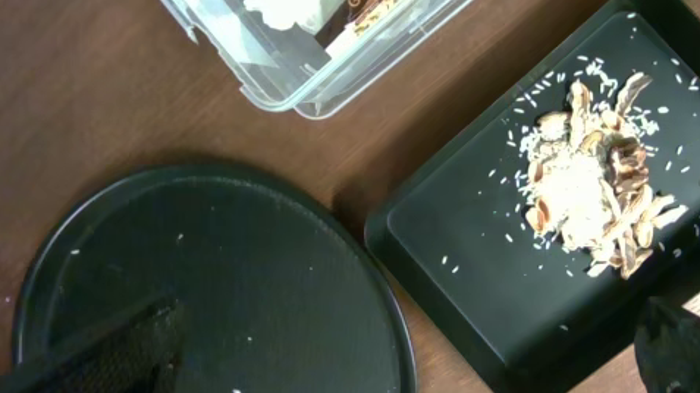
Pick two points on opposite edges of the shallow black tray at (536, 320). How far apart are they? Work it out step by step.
Physical size ≈ 18.9 cm
Edge pixels: (503, 96), (683, 300)
Size in pixels = sqrt((683 - 503)^2 + (300 - 96)^2) = 272 px
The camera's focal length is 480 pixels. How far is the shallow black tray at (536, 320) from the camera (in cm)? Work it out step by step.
Distance = focal length * physical size / size in pixels = 480 * 18.9 / 272 = 33.4 cm
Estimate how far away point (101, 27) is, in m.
0.419
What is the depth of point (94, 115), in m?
0.423
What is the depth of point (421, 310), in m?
0.384
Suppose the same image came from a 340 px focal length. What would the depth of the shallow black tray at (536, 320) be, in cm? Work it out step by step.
Distance = focal length * physical size / size in pixels = 340 * 18.9 / 272 = 23.6 cm
